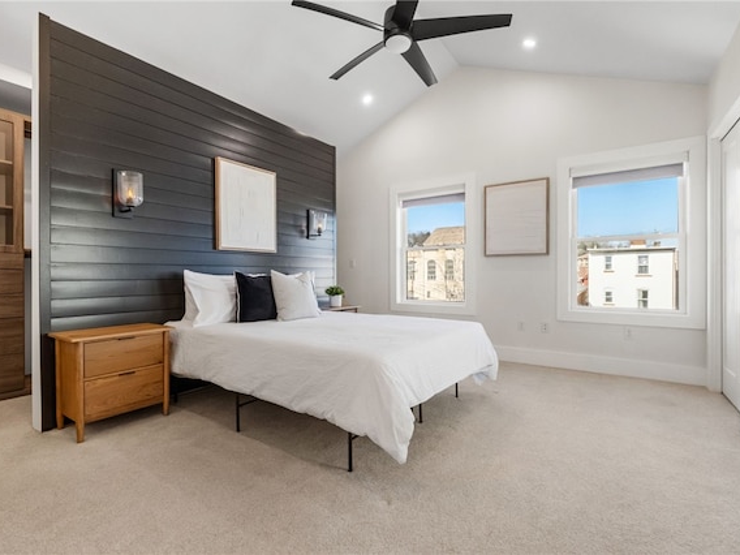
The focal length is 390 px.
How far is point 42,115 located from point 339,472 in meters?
2.94

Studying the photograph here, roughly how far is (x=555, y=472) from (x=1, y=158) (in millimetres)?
4497

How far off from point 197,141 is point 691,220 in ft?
15.2

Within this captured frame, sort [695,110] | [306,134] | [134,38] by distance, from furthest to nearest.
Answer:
1. [306,134]
2. [695,110]
3. [134,38]

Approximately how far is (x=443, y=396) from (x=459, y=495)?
4.78ft

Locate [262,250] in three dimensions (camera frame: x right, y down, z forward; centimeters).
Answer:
(-117, -29, 413)

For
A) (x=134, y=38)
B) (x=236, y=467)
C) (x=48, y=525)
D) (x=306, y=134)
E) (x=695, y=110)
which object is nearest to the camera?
(x=48, y=525)

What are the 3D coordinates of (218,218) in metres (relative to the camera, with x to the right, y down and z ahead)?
(-1.46, -0.57, 3.66)

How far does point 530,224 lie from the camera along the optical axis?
4.41m

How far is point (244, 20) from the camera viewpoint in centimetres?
323

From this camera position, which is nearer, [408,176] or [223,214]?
[223,214]

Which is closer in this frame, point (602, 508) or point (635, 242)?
point (602, 508)

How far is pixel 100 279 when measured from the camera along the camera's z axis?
2.80 m

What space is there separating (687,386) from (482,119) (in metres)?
3.49

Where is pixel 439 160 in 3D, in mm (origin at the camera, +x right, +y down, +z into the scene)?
(907, -1528, 5091)

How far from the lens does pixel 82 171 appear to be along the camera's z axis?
2.70 metres

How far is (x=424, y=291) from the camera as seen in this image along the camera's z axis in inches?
214

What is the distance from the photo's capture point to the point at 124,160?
2948 mm

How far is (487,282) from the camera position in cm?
474

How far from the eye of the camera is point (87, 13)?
2669 millimetres

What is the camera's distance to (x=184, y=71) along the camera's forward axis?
132 inches

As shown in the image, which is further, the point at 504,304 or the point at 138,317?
the point at 504,304

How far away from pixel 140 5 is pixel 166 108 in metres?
0.72
